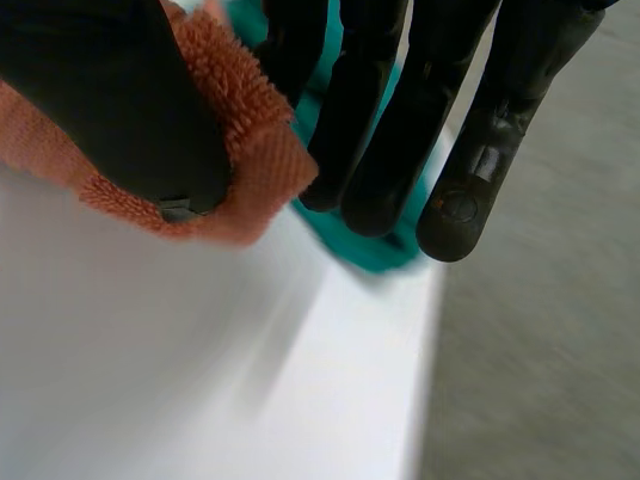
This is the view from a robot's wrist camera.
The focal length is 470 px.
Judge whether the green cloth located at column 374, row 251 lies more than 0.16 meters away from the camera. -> yes
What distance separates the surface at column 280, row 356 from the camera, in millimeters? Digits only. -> 208
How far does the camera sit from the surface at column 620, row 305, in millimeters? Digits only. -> 729
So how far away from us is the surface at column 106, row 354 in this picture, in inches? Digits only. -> 5.9
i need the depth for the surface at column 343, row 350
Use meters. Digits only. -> 0.244
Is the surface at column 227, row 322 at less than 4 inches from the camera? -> no
